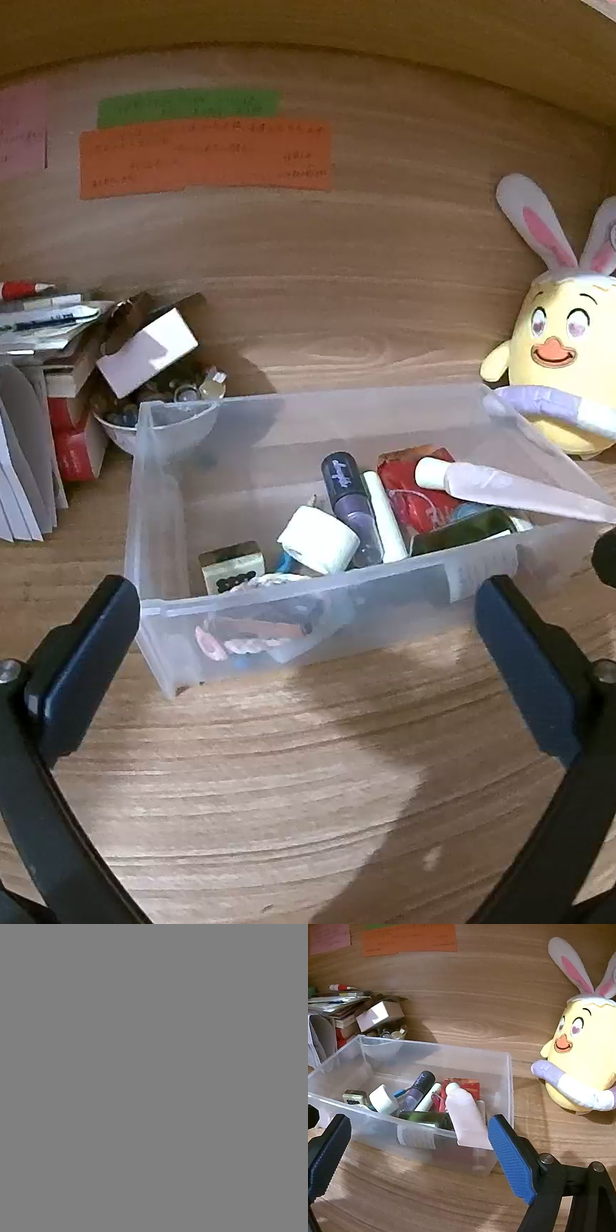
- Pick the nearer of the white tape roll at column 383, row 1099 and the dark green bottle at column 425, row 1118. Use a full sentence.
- Measured from the camera, the closer of the white tape roll at column 383, row 1099 and the dark green bottle at column 425, row 1118 is the dark green bottle.
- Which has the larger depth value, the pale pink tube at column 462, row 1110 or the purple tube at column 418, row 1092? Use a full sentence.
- Comparing the purple tube at column 418, row 1092 and the pale pink tube at column 462, row 1110, the more distant object is the purple tube.
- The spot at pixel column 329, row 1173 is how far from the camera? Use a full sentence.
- Looking through the camera, the spot at pixel column 329, row 1173 is about 6.6 centimetres away.
